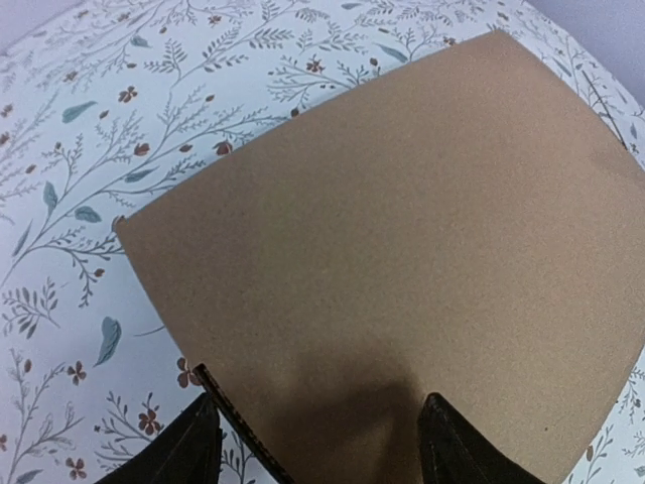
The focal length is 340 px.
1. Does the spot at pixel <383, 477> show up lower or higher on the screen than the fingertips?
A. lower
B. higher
A
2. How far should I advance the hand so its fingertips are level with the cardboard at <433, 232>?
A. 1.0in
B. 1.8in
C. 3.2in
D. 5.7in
B
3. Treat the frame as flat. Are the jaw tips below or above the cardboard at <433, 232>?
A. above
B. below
B
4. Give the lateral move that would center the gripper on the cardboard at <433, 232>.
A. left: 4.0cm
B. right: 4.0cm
B
